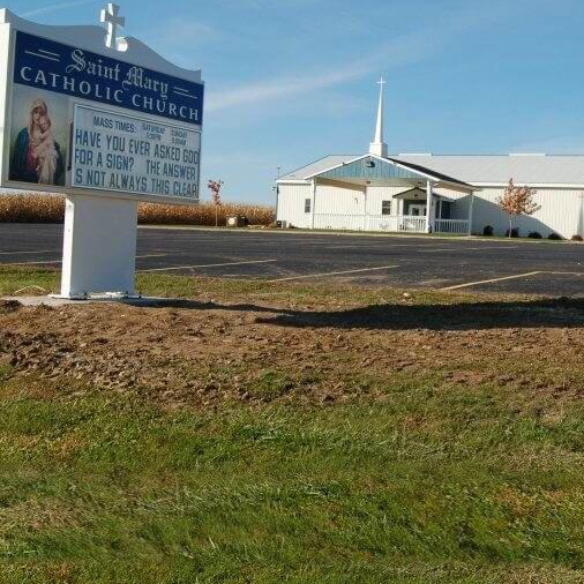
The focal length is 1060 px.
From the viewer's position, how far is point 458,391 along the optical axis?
6566 millimetres

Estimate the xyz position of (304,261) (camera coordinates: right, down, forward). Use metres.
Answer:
(0.23, -0.58, 19.89)

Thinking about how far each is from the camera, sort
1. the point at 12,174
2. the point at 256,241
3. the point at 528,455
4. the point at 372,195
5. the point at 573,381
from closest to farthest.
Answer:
1. the point at 528,455
2. the point at 573,381
3. the point at 12,174
4. the point at 256,241
5. the point at 372,195

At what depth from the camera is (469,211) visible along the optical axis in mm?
58184

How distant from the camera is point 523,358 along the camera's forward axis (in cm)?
753

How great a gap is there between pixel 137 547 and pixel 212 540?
31 centimetres

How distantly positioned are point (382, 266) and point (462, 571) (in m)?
15.0

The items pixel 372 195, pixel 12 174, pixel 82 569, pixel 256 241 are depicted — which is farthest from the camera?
pixel 372 195

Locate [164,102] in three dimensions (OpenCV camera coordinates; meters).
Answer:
(-1.29, -1.93, 10.72)

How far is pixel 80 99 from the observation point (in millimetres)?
9578

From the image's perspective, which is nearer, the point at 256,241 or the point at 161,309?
the point at 161,309

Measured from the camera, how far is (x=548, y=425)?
597cm

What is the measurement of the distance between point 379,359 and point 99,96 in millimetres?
4093

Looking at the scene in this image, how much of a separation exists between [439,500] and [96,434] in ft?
6.87

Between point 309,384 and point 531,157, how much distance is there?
6053cm

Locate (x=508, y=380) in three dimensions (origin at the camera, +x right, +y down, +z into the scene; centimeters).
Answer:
(140, 57, 686)

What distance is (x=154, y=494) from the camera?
5.01 meters

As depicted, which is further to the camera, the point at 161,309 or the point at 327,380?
the point at 161,309

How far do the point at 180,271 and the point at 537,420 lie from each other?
10.7 metres

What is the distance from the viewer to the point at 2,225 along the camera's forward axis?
4370 centimetres

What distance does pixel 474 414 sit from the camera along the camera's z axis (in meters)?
6.15

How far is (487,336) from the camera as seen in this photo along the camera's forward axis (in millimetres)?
8464
